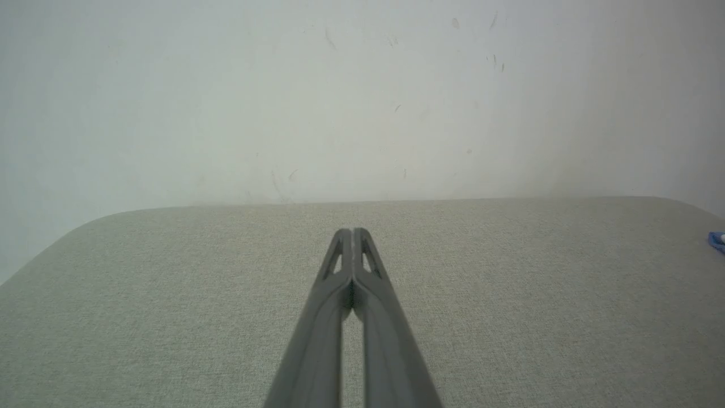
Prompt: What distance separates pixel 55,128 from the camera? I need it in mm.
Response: Pixel 55,128 has a depth from the camera of 496 mm.

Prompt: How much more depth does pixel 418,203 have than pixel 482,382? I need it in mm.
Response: Pixel 418,203 sits deeper in the scene than pixel 482,382, by 244 mm.

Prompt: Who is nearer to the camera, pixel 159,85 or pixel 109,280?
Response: Looking at pixel 159,85 and pixel 109,280, the camera sits closer to pixel 109,280.

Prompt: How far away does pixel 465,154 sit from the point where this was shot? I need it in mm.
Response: The depth of pixel 465,154 is 564 mm.

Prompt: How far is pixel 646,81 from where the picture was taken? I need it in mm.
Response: The camera is separated from pixel 646,81 by 504 mm.

